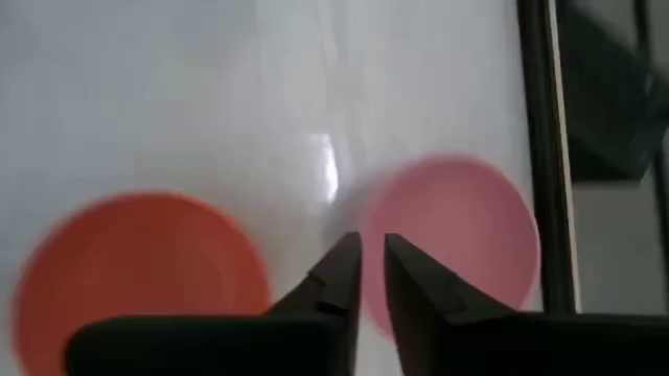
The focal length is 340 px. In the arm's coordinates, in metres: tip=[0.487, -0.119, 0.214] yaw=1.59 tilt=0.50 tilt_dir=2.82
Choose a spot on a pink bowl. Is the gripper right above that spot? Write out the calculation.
Pink bowl: pixel (459, 230)
Where the gripper would land: (307, 234)
Gap right in the picture ≈ 0.127 m
Gap up in the picture ≈ 0.005 m
Picture right, in the arm's axes = (cos(yaw), sin(yaw)) = (cos(1.59), sin(1.59)) = (-0.019, 1.000)
Picture up, in the arm's axes = (-sin(yaw), cos(yaw)) = (-1.000, -0.019)
Move = gap right × picture right + gap up × picture up = 0.127 × (-0.019, 1.000) + 0.005 × (-1.000, -0.019) = (-0.007, 0.127) m
Goal = tip + move = (0.487, -0.119) + (-0.007, 0.127) = (0.480, 0.008) m
Length of the move = √((-0.007)² + 0.127²) = 0.127 m
Lined up (within 0.02 m)? 0.127 ≥ 0.02, so no
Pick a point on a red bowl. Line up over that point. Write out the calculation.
Red bowl: pixel (146, 277)
Where the gripper would land: (307, 234)
Gap right in the picture ≈ -0.126 m
Gap up in the picture ≈ -0.033 m
Picture right, in the arm's axes = (cos(yaw), sin(yaw)) = (cos(1.59), sin(1.59)) = (-0.019, 1.000)
Picture up, in the arm's axes = (-sin(yaw), cos(yaw)) = (-1.000, -0.019)
Move = gap right × picture right + gap up × picture up = -0.126 × (-0.019, 1.000) + (-0.033) × (-1.000, -0.019) = (0.035, -0.125) m
Goal = tip + move = (0.487, -0.119) + (0.035, -0.125) = (0.522, -0.244) m
Length of the move = √(0.035² + (-0.125)²) = 0.130 m
Lined up before moving (within 0.02 m)? 0.130 ≥ 0.02, so no
